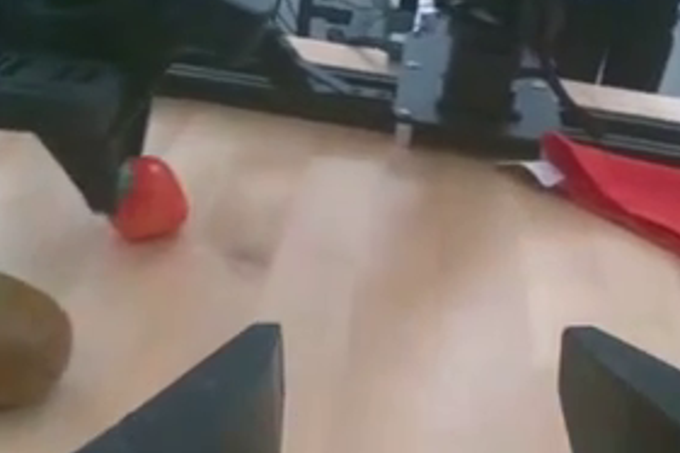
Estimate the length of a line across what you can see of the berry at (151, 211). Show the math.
Real span ≈ 4.6 cm
Opposite edges: (142, 240), (167, 162)
Span in pixels = √((167 − 142)² + (240 − 162)²) = 82 px
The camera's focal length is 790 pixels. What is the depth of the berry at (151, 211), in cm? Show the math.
Distance = focal length × real span ÷ span in pixels = 790 × 4.6 ÷ 82 = 44.3 cm
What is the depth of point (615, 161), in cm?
55.1
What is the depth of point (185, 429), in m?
0.07
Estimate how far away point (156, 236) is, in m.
0.44
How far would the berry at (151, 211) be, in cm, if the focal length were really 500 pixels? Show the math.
Distance = focal length × real span ÷ span in pixels = 500 × 4.6 ÷ 82 = 28.0 cm
